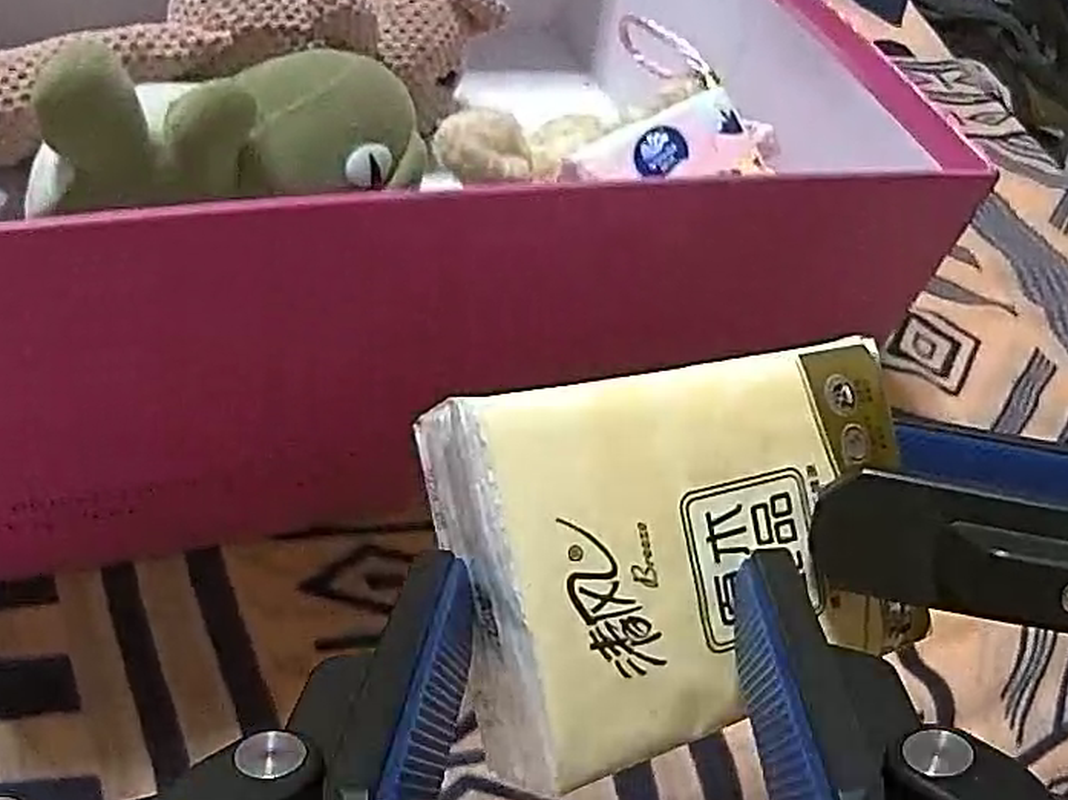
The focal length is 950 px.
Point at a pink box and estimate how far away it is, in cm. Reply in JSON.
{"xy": [357, 331], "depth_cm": 17.8}
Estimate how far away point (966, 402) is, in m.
0.349
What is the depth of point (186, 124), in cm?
22.4
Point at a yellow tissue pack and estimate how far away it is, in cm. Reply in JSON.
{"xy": [656, 569], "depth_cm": 12.0}
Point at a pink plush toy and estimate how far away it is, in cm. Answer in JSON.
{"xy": [236, 36], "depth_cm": 26.6}
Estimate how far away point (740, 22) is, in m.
0.335
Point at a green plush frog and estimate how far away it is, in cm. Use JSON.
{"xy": [236, 138], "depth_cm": 23.4}
